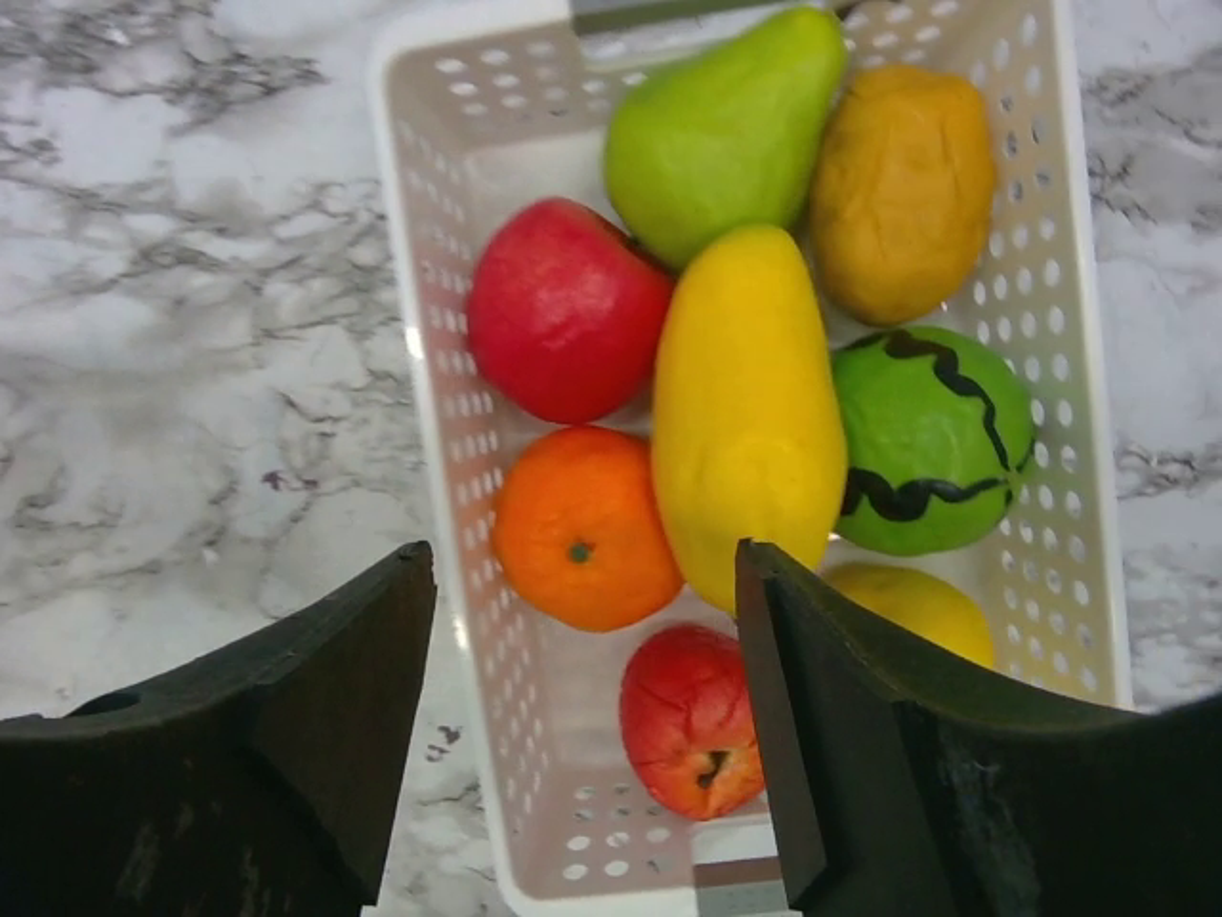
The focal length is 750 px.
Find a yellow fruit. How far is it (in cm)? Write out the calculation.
Location: (749, 434)
Edges: (653, 435), (835, 401)
Size in pixels = √((835 − 653)² + (435 − 401)²) = 185 px
Actual size ≈ 5.5 cm
Distance = focal length × actual size / size in pixels = 750 × 5.5 / 185 = 22.3 cm
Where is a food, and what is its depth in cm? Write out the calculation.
Location: (905, 172)
Edges: (881, 324), (922, 70)
Size in pixels = √((922 − 881)² + (324 − 70)²) = 257 px
Actual size ≈ 8.5 cm
Distance = focal length × actual size / size in pixels = 750 × 8.5 / 257 = 24.8 cm
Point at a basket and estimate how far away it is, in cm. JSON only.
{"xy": [493, 100], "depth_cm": 26.3}
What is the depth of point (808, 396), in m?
0.215
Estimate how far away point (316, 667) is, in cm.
9.1
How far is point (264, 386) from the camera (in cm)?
32.1
